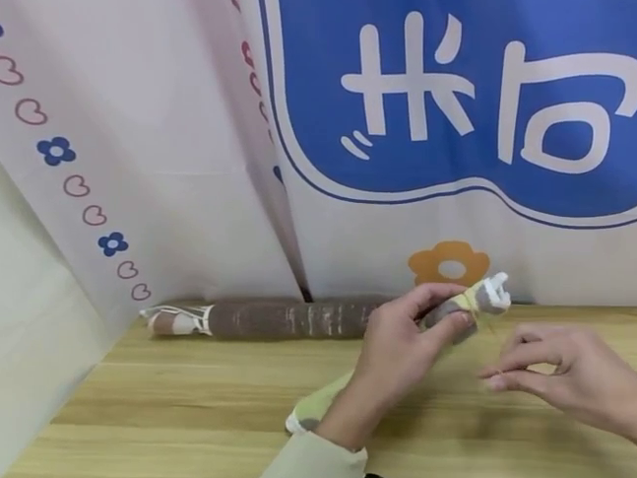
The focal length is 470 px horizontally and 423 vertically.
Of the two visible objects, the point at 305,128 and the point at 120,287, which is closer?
the point at 305,128

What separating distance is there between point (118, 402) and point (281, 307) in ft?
0.688

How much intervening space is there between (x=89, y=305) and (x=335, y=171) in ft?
1.145

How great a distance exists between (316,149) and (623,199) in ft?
1.017

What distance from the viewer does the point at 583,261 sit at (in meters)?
0.487

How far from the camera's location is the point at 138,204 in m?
0.638

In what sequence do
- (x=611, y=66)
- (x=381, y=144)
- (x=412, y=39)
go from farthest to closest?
(x=381, y=144) > (x=412, y=39) > (x=611, y=66)

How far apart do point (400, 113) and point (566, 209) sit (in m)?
0.198

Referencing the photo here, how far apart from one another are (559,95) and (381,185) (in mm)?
204

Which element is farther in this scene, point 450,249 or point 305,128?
point 450,249

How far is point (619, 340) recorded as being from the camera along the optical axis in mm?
494

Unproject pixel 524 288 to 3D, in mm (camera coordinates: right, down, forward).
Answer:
(262, 70, 570)

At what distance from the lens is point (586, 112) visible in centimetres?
37.3

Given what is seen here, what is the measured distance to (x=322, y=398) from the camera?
1.564 ft

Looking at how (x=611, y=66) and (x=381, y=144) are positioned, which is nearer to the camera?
(x=611, y=66)

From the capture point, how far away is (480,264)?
0.566 meters

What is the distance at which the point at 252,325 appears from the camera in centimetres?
61.8

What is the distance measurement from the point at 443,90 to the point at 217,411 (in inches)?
17.53

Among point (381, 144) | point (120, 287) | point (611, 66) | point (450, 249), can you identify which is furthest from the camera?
point (120, 287)

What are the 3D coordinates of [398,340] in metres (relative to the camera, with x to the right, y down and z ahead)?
(0.064, 0.092, 0.379)

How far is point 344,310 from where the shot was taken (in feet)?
1.940

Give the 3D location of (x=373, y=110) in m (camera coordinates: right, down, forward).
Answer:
(0.052, -0.133, 0.451)

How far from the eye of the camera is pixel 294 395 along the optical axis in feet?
1.792
